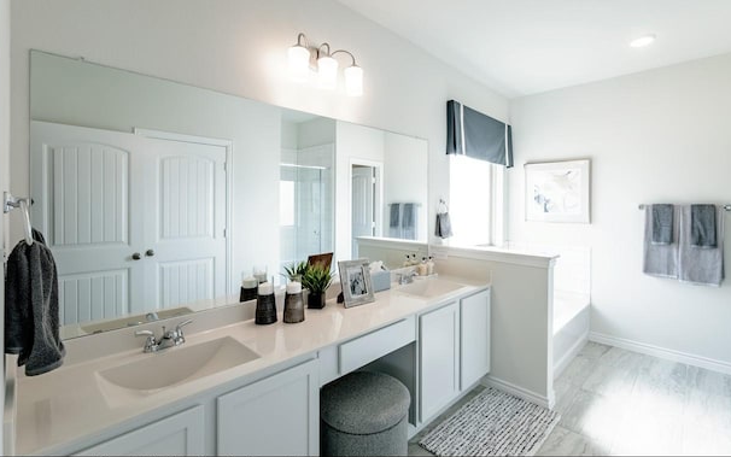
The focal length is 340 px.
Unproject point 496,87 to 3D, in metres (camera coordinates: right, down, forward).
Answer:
(1.35, -1.46, 3.55)

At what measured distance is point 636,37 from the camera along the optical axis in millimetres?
2518

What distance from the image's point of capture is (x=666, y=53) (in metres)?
2.77

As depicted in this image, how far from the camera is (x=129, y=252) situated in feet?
4.60

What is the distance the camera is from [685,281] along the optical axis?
292cm

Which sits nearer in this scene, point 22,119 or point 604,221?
point 22,119

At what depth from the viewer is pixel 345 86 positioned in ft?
7.10

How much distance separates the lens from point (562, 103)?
3.58 metres

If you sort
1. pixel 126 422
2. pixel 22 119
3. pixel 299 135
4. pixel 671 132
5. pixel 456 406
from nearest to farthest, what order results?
1. pixel 126 422
2. pixel 22 119
3. pixel 299 135
4. pixel 456 406
5. pixel 671 132

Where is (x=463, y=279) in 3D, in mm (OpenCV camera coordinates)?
(786, 405, 2729)

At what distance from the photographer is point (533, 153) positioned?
12.4 ft

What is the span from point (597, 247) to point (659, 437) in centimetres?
186

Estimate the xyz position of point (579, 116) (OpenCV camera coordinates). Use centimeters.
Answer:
(218, -114, 348)

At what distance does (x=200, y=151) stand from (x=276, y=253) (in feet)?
2.07

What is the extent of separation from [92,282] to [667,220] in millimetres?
4030

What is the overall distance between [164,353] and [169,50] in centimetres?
125

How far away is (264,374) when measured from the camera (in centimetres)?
124

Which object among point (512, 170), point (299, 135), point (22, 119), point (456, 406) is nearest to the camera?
point (22, 119)

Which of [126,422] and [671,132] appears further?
[671,132]

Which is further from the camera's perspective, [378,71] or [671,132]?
[671,132]

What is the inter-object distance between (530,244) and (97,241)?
3.83m

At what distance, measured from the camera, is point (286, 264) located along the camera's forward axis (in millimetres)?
1913

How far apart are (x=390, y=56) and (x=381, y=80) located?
0.21 metres
